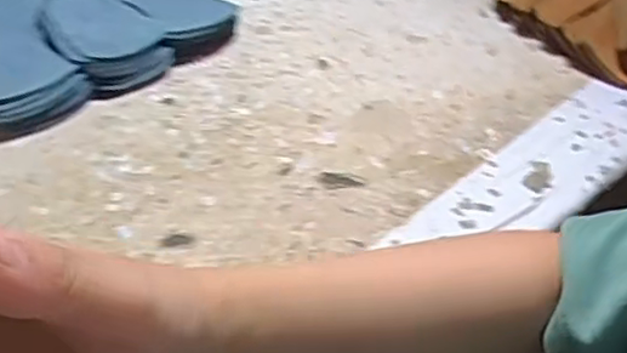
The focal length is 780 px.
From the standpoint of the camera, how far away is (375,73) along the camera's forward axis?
59.3 cm

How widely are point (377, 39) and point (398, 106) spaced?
3.22 inches

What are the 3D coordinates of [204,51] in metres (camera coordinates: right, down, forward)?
(-0.082, -0.094, 0.586)

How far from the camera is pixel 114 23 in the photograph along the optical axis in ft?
1.91

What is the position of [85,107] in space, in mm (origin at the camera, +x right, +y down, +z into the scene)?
(-156, -47, 531)

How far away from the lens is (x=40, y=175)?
1.594 ft

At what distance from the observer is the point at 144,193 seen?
0.48m

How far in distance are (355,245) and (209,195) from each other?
9.7 cm

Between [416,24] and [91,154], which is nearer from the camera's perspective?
[91,154]

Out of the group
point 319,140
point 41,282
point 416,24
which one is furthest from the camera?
point 416,24

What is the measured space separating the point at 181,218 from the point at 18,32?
0.21m

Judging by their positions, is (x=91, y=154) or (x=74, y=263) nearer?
(x=74, y=263)

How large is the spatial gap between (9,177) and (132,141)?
0.08 metres

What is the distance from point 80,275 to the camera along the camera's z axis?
0.593 feet

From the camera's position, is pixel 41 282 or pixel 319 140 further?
pixel 319 140

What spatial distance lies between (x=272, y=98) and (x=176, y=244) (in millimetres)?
157

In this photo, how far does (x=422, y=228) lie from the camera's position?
48.3 centimetres

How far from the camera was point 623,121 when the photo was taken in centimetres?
57.0

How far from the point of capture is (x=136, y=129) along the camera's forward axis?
527mm

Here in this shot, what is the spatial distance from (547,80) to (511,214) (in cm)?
15.4

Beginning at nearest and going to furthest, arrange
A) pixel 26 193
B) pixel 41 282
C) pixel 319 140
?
pixel 41 282 < pixel 26 193 < pixel 319 140

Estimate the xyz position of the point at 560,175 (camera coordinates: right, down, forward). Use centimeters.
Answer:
(16.7, -0.1, 52.8)

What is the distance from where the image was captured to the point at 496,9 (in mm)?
674
